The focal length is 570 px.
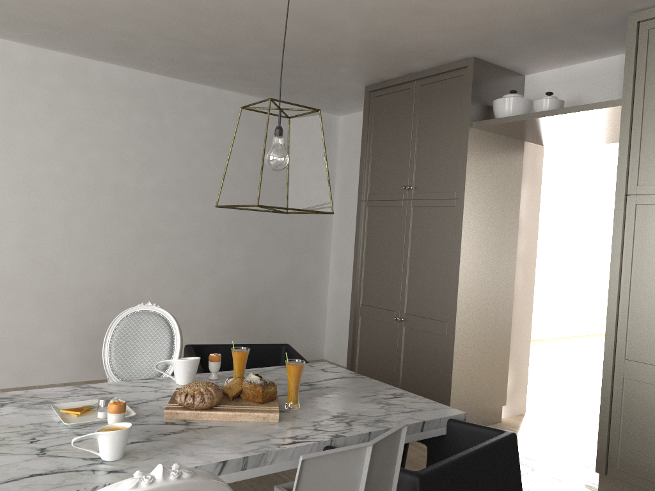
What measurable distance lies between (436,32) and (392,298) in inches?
71.2

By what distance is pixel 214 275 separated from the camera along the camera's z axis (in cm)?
481

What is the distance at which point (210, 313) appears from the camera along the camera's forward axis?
4.81m

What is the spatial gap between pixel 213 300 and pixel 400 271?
5.63 ft

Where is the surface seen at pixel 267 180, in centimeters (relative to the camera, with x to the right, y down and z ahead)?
(-53, -58, 507)

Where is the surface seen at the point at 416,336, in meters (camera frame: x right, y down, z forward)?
(0.61, 0.62, 3.86)

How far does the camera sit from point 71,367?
4.17 m

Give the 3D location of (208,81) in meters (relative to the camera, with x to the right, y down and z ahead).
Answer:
(-0.96, -1.31, 4.54)

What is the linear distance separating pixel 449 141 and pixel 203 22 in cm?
169

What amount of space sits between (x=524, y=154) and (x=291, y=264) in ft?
7.52

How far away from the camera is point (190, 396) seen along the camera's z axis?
1785 mm

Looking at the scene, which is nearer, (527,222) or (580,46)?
(580,46)

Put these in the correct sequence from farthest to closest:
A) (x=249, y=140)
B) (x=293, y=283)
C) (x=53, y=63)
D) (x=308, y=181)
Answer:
(x=293, y=283)
(x=249, y=140)
(x=53, y=63)
(x=308, y=181)

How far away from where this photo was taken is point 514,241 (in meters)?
3.87

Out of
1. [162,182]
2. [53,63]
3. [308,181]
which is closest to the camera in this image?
[308,181]

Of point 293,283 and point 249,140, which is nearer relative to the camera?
point 249,140

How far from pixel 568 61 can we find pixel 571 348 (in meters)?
4.62

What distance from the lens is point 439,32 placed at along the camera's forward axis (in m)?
3.17

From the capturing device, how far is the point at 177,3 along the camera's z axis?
301cm

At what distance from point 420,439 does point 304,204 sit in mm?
927

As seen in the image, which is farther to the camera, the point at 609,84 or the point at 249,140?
the point at 249,140

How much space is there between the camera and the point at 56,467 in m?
1.38

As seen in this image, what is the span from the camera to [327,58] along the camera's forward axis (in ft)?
12.4
